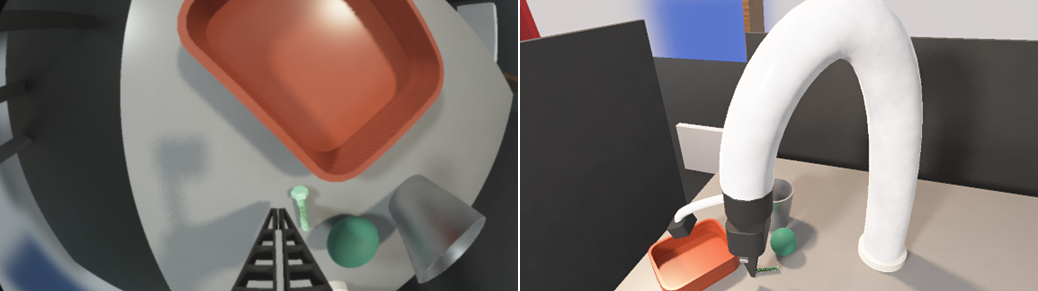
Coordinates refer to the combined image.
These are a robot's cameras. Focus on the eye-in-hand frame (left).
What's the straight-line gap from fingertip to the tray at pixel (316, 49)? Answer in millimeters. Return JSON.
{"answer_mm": 121}
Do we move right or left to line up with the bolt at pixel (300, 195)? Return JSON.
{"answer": "right"}
